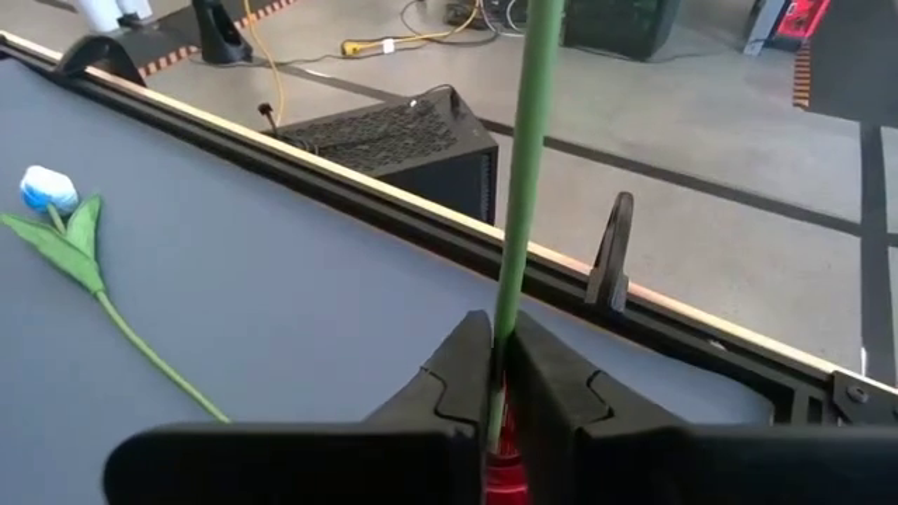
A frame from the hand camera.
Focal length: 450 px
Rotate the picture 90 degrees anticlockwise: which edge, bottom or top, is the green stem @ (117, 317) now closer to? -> bottom
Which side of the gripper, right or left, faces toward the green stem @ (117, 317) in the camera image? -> left
